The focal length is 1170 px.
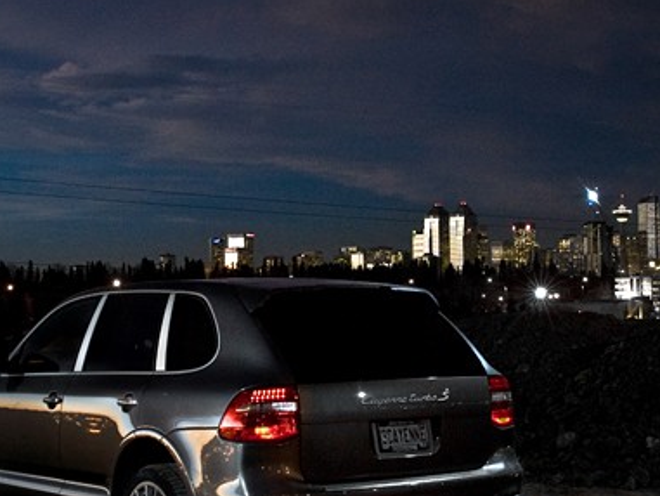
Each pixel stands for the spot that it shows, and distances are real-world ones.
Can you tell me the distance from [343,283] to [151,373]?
1.24 metres

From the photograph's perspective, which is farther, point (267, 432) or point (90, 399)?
point (90, 399)

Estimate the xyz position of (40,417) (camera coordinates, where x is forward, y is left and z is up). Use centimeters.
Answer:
(758, 190, -111)

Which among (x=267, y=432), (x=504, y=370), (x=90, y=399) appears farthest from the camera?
(x=504, y=370)

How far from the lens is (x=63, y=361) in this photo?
7.66 meters

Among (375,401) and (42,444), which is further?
(42,444)

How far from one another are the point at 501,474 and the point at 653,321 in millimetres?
12787

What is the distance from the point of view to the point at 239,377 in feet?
20.3

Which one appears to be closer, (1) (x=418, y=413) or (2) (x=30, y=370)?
(1) (x=418, y=413)

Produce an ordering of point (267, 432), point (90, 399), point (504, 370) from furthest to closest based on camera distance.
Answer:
point (504, 370) → point (90, 399) → point (267, 432)

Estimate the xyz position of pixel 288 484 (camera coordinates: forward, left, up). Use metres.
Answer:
(6.02, 0.22, -1.23)

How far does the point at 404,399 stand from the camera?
6395 millimetres

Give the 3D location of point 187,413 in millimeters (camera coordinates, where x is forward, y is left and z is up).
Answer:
(6340, 776, -905)

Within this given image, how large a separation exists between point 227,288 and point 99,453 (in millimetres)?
1316

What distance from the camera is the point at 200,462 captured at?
244 inches

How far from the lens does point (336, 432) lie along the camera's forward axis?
6160mm

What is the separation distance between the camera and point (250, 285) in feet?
21.9

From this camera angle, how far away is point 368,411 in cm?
626

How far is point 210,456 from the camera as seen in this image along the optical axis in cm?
615

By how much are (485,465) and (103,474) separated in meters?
2.27

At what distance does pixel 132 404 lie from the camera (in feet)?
22.1

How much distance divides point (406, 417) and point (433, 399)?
0.69ft

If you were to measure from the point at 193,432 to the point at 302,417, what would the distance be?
2.09 feet
